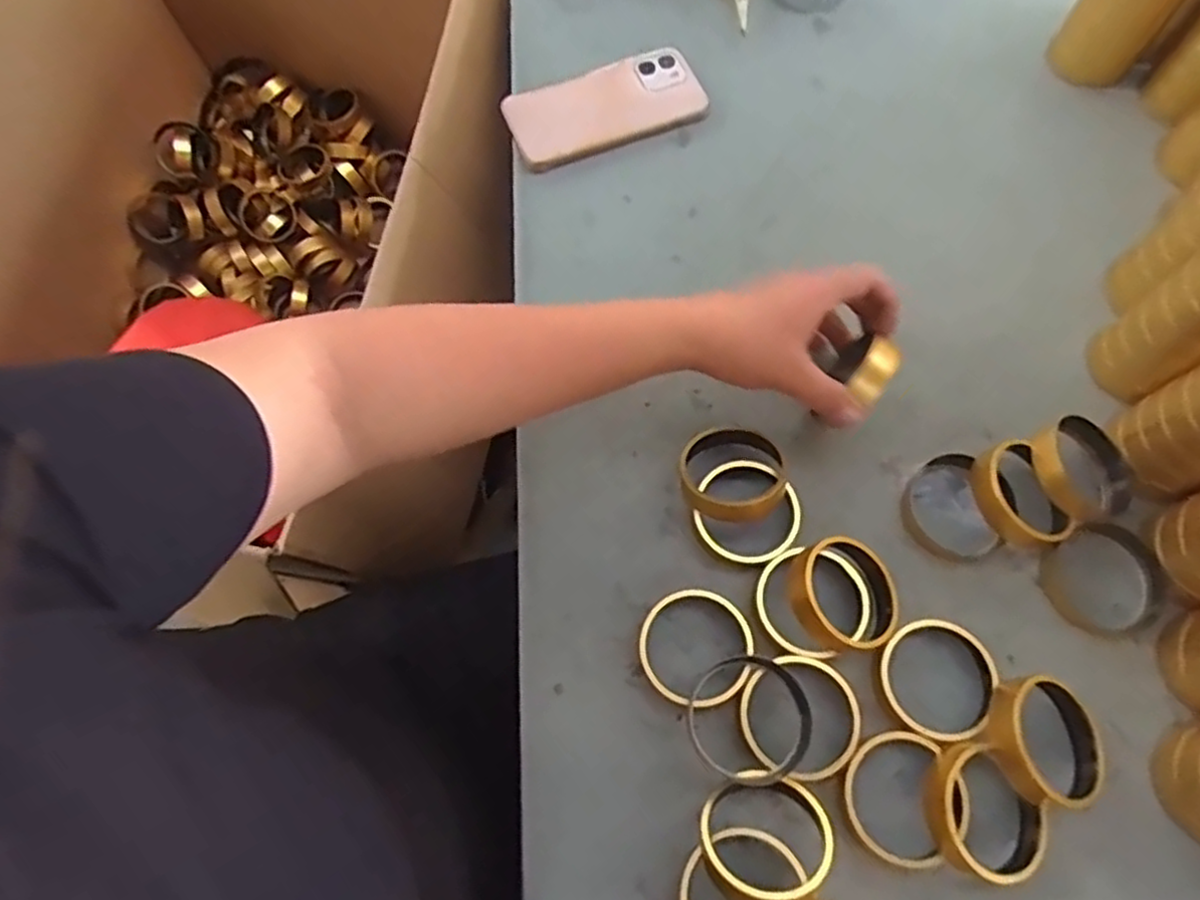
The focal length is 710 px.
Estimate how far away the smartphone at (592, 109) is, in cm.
61.0
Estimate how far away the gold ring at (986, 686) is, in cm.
43.6
